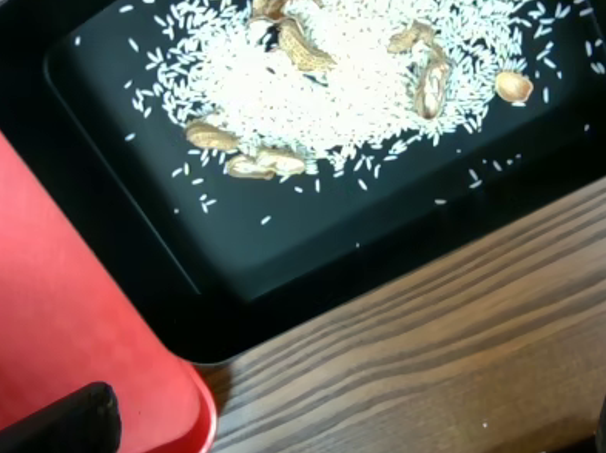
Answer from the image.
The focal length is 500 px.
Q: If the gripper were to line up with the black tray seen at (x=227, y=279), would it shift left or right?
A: left
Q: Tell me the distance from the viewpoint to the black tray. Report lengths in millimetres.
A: 282
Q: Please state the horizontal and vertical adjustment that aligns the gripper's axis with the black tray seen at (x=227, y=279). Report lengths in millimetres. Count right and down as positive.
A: [-74, 74]
